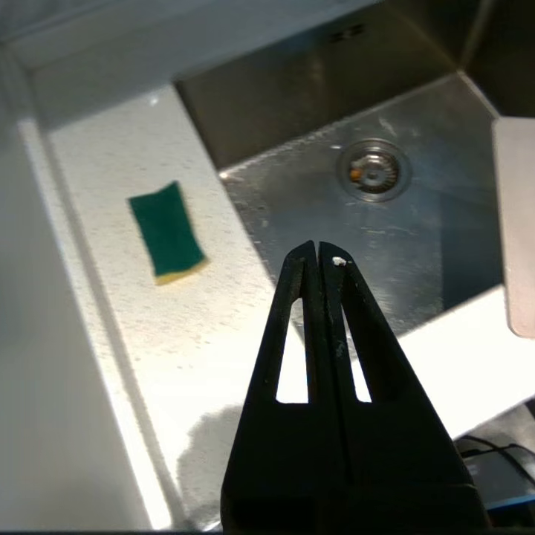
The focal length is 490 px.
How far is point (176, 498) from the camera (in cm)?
40.6
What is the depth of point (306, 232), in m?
0.757
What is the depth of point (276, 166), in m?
0.799
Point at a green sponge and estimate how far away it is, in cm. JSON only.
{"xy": [168, 230], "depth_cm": 47.8}
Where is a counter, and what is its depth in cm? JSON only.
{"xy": [158, 335], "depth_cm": 46.1}
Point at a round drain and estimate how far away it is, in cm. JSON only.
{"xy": [373, 170], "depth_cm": 79.4}
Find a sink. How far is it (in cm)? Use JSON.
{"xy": [279, 96], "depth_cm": 70.2}
